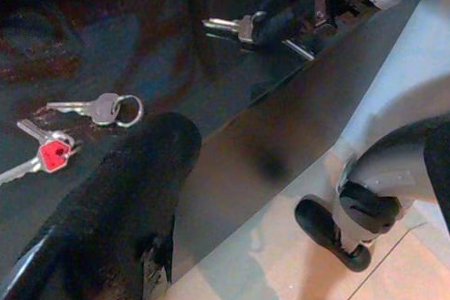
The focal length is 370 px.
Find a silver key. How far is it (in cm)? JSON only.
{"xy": [102, 109], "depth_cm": 26.3}
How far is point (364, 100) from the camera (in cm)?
69.6
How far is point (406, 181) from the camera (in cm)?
39.0
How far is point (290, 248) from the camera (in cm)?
72.6
